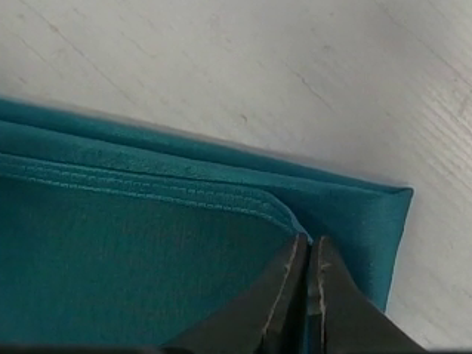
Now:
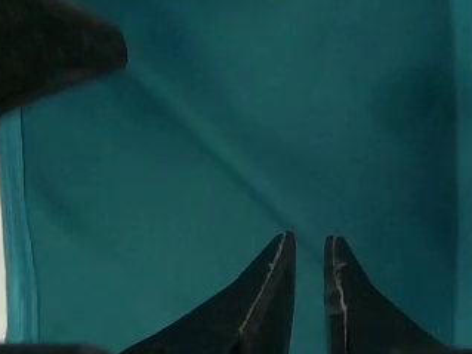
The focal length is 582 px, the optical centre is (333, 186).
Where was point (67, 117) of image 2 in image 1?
out of view
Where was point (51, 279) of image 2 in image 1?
out of view
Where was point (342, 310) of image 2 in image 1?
on the gripper
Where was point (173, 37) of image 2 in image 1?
out of view
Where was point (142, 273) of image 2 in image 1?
out of view
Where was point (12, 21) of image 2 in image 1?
out of view
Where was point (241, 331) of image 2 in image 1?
on the gripper
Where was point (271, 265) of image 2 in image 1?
on the gripper
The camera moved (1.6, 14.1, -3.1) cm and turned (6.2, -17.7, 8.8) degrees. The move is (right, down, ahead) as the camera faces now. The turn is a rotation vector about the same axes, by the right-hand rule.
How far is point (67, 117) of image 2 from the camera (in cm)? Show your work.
Same point in image 1: out of view, so can't triangulate
Estimated depth ~ 28.0 cm
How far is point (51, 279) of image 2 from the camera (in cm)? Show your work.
Same point in image 1: out of view, so can't triangulate
Estimated depth ~ 30.0 cm
